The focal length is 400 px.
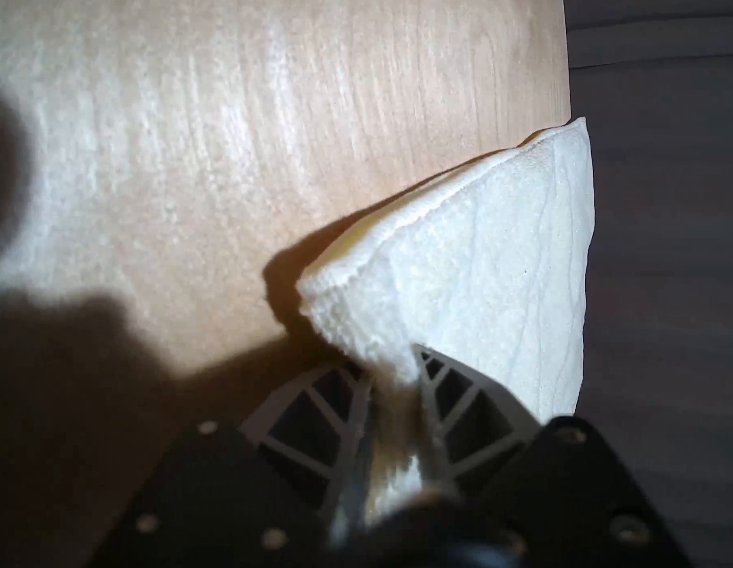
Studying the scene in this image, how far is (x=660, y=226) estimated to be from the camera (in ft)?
2.412

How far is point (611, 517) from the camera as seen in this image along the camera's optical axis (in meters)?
0.054

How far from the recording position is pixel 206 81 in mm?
73

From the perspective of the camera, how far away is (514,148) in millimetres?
205

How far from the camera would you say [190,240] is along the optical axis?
0.076 metres

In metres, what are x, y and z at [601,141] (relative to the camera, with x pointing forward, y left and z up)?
(0.740, -0.492, 0.295)

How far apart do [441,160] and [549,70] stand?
173 mm

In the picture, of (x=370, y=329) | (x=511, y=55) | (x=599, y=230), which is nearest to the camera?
(x=370, y=329)

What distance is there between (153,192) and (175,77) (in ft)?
0.072

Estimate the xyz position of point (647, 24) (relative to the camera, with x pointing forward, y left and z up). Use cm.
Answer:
(58.2, -52.0, 47.7)

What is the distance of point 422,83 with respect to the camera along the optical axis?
129 mm

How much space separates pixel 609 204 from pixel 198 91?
919 millimetres

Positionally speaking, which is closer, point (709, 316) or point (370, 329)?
point (370, 329)

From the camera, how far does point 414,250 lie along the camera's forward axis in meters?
0.125

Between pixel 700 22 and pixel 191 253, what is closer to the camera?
pixel 191 253

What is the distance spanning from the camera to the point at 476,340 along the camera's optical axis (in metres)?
0.172

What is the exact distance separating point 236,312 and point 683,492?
1366 mm

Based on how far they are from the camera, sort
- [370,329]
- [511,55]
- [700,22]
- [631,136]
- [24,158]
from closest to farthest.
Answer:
1. [24,158]
2. [370,329]
3. [511,55]
4. [700,22]
5. [631,136]

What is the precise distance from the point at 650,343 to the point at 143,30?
1.070 m

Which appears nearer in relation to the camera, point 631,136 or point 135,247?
point 135,247

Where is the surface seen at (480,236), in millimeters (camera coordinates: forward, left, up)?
(162, -48, 19)

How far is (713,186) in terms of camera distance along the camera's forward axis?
0.640m

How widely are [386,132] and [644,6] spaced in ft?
2.691
